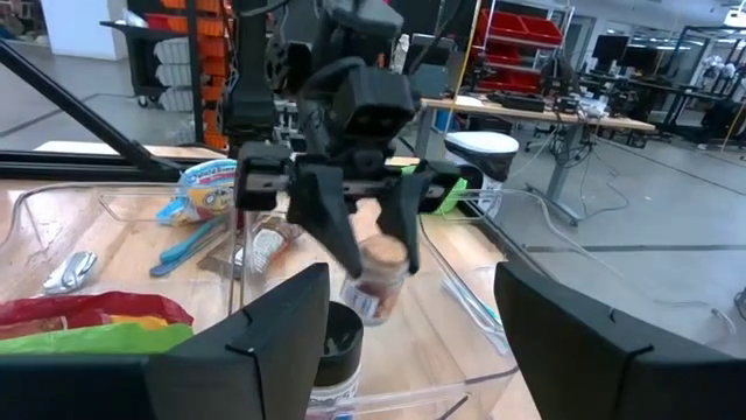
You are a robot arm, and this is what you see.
For a 0.02 m opening, is the cork stopper narrow enough? Write 1 for yes and 0 for no.
0
